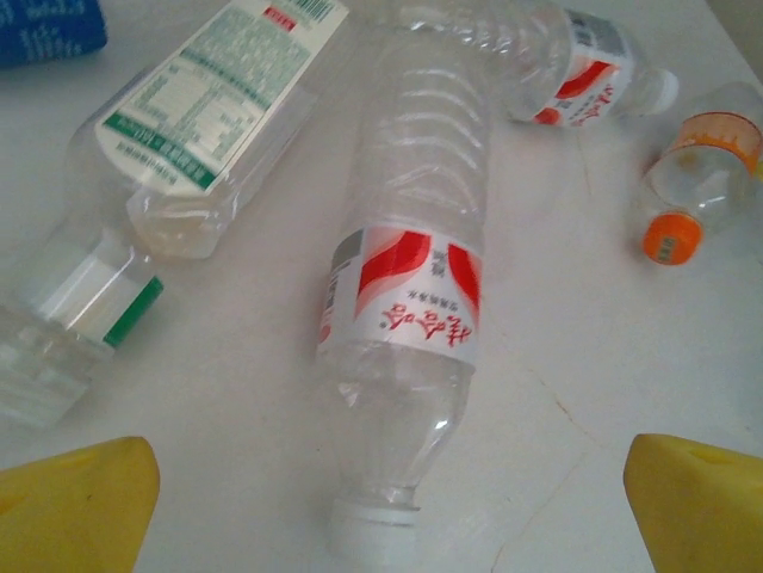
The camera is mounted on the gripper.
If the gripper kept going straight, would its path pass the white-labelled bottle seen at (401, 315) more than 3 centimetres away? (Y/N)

N

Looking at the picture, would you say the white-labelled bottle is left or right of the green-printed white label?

right

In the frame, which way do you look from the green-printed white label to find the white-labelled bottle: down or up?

down

